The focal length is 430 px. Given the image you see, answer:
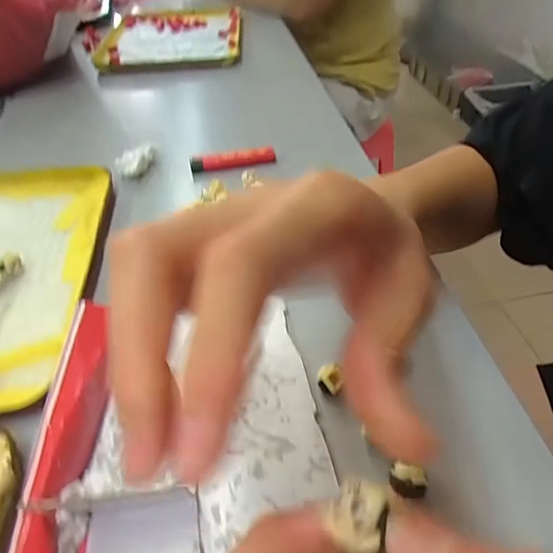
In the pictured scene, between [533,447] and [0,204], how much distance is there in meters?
0.42

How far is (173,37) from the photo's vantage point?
0.65m

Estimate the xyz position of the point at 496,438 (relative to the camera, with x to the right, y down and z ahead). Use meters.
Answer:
(0.114, 0.084, 0.224)

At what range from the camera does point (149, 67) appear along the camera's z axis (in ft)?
1.87

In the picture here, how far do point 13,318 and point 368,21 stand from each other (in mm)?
796

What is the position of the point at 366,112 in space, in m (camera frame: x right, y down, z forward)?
(0.188, -0.342, 0.898)

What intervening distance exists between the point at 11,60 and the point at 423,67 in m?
2.34

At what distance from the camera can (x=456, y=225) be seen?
31.2 cm

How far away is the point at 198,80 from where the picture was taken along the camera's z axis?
1.980 feet

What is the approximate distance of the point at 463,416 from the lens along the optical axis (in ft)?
0.77

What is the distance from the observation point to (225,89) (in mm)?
632

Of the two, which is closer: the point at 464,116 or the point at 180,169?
the point at 180,169

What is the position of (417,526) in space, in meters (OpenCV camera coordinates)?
(0.028, 0.050, 0.086)

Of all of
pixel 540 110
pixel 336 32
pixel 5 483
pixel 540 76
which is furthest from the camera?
pixel 540 76

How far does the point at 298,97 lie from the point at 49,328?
0.55 meters

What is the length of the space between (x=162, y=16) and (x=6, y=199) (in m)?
0.52

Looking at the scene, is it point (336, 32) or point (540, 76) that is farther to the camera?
point (540, 76)

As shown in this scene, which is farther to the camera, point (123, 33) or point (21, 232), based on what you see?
point (123, 33)

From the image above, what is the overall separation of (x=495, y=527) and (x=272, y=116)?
2.158 ft

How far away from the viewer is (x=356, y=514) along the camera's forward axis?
8.9 centimetres

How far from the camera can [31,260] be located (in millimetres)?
317

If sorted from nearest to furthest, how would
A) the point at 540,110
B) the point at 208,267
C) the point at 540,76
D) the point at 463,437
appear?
1. the point at 208,267
2. the point at 463,437
3. the point at 540,110
4. the point at 540,76

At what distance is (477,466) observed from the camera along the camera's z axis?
8.61 inches
